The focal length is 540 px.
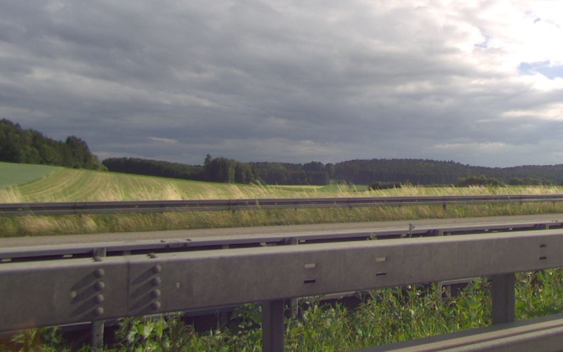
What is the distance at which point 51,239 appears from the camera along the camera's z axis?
12317 millimetres

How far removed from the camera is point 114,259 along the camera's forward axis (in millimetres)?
9824

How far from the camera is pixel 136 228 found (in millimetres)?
14659

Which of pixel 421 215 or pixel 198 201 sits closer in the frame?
pixel 198 201

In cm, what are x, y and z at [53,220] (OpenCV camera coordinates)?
(-555, 105, 1445)

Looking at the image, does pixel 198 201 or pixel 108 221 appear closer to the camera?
pixel 108 221

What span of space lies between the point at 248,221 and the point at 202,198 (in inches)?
56.4

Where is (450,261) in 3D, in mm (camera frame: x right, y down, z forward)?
(3020, 1479, 9360)

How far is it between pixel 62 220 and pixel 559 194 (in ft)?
61.4

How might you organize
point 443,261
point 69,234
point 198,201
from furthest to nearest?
1. point 198,201
2. point 69,234
3. point 443,261

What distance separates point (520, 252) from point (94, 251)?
8148 millimetres

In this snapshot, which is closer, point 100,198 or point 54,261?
point 54,261

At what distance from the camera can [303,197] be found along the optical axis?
17.2 meters

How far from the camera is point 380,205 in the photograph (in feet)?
60.0

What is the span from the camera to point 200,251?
1061cm

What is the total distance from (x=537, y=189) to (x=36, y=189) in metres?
18.3

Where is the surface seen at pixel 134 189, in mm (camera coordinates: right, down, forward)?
(-4007, 363, 15849)

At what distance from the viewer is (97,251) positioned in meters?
10.7

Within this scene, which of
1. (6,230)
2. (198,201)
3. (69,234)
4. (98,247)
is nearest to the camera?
(98,247)

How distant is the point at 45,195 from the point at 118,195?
176 centimetres

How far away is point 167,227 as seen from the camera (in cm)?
1441

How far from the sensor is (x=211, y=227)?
564 inches

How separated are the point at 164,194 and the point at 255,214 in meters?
2.68
